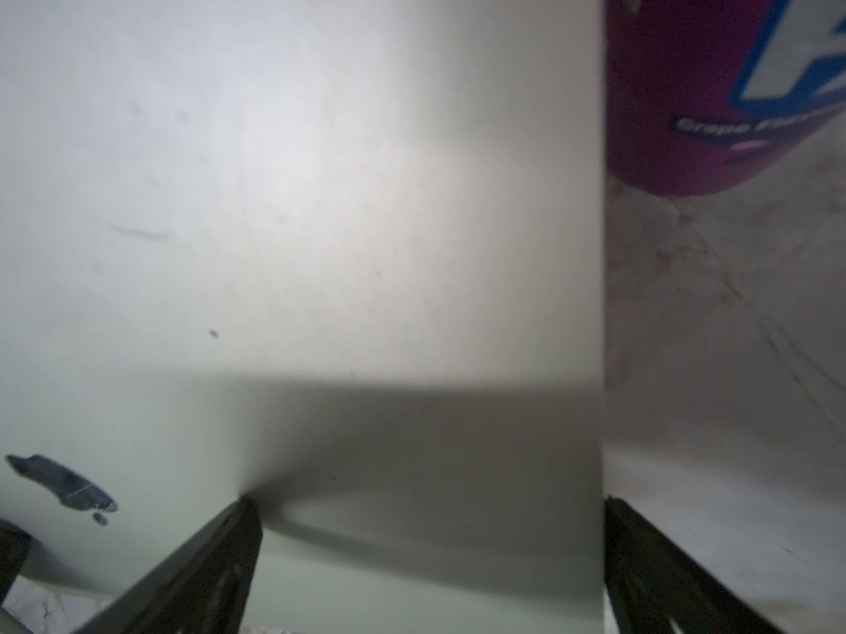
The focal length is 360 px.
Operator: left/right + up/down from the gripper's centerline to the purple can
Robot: To center the purple can on the tool axis, the gripper moves 5.4 centimeters right and 9.5 centimeters up.
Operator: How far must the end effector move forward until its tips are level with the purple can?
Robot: To be level with the purple can, the gripper must still advance 1.4 centimeters.
